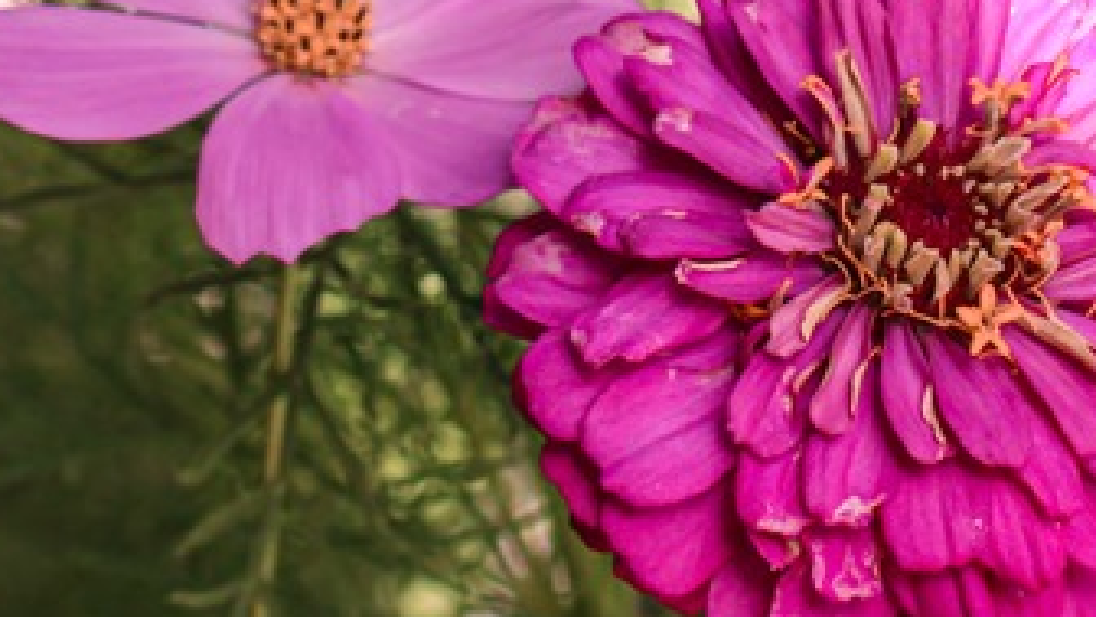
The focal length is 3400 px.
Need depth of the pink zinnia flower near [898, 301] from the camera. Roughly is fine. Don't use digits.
Twenty-nine centimetres
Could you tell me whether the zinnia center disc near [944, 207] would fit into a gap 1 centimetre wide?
No
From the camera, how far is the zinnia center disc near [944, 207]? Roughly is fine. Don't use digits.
Thirty centimetres
